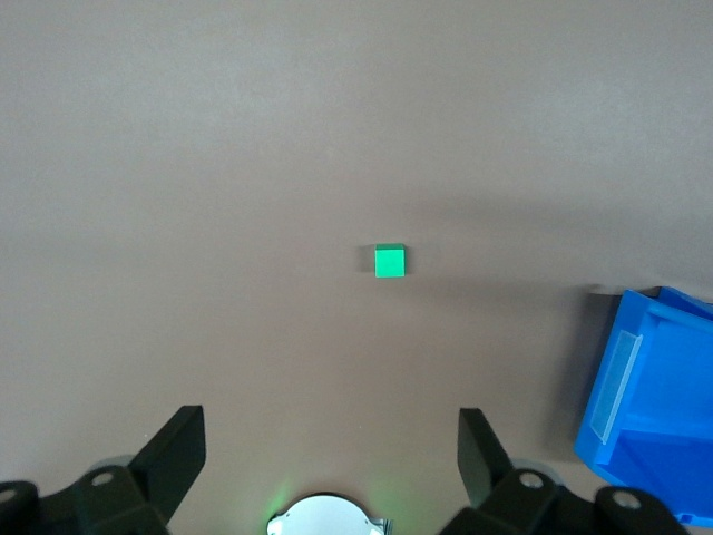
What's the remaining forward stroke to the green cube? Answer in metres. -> 0.348 meters
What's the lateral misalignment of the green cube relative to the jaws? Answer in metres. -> right by 0.044 meters
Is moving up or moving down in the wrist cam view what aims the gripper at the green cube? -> up
